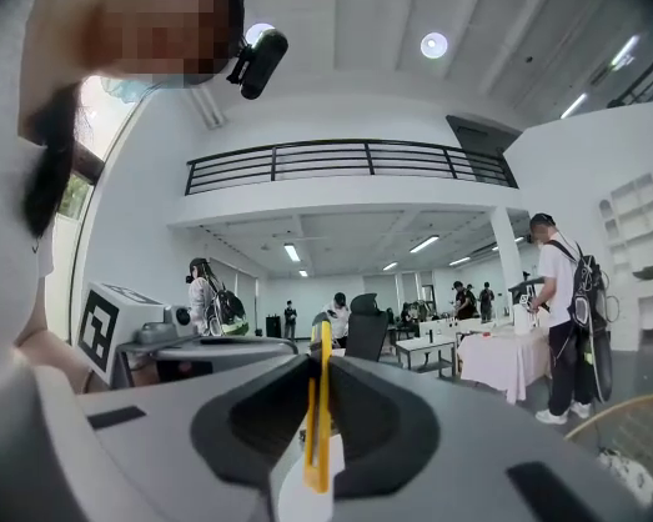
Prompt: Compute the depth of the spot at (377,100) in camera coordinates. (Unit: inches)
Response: 117 in

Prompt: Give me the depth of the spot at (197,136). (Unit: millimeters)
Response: 2651 mm

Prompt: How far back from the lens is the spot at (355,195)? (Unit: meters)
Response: 2.33 m

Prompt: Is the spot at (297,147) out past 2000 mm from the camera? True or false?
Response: true

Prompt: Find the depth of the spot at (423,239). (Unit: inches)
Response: 163 in

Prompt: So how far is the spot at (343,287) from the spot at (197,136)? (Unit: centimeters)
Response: 499 cm

